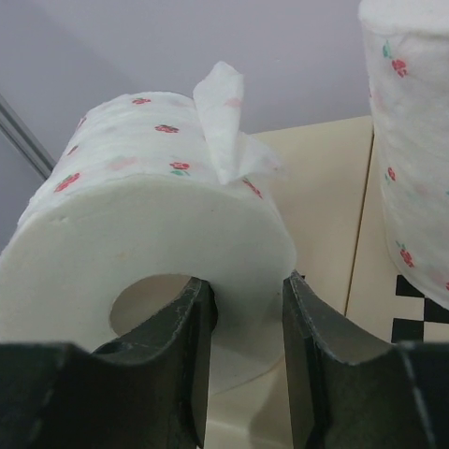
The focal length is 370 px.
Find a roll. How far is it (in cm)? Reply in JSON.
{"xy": [148, 195], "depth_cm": 10.3}
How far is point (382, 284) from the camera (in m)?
0.17
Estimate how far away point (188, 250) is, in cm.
11.5
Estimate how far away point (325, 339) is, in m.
0.08
